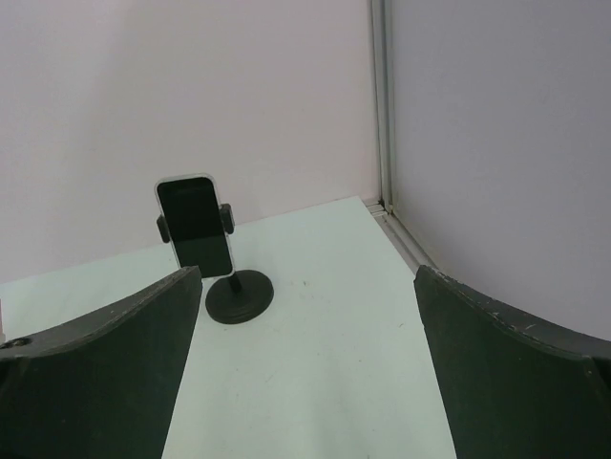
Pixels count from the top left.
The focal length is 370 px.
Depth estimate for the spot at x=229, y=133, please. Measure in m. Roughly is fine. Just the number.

0.69

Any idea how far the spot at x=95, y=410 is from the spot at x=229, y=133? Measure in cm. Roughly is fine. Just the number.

66

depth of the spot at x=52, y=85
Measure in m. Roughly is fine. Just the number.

0.59

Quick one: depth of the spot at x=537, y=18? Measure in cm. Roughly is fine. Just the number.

35

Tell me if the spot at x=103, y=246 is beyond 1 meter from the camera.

No.

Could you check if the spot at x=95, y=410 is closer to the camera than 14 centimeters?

Yes.

